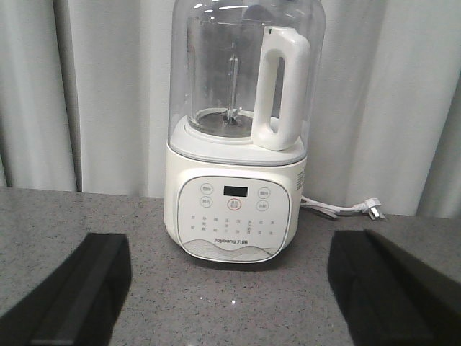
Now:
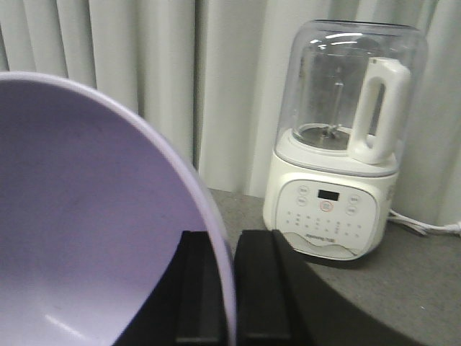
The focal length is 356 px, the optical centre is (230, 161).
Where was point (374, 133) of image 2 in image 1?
[278, 115]
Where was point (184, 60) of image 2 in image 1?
[42, 39]
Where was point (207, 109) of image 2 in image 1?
[81, 101]
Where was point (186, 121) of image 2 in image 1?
[56, 118]
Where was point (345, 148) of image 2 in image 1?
[249, 134]
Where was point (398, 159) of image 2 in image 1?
[305, 143]
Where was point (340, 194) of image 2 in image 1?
[248, 189]
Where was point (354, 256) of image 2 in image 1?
[270, 255]
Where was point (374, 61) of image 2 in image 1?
[270, 31]
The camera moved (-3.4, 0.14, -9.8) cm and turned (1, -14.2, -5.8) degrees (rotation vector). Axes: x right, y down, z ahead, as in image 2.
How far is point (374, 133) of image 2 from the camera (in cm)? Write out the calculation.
Match in image 1: (278, 115)
Lens distortion: small
Corrected for the turn = (278, 115) rotated by (-1, 14.2, 5.8) degrees = (377, 128)
Shift in y = 128 - 133 = -5 px, too small to triangulate
Estimated depth ≈ 54.8 cm
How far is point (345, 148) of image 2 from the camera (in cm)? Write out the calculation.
Match in image 1: (249, 134)
Lens distortion: small
Corrected for the turn = (249, 134) rotated by (-1, 14.2, 5.8) degrees = (343, 146)
Shift in x = 343 - 345 = -2 px, too small to triangulate
Estimated depth ≈ 57.3 cm
